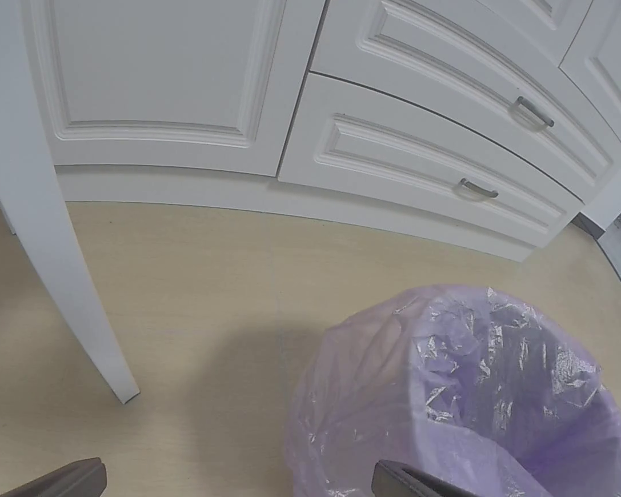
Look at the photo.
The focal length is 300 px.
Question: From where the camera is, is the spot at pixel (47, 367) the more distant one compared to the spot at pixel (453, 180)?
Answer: nope

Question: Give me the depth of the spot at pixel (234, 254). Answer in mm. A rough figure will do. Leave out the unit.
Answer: 474

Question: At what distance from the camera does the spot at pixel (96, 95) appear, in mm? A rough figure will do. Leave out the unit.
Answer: 330

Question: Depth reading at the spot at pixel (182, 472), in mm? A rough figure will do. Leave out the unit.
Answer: 228

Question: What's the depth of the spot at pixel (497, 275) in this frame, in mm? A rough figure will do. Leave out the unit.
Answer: 750

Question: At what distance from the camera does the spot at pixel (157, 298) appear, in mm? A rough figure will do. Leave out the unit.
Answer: 366

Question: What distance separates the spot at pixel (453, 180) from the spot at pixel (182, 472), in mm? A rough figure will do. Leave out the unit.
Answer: 646

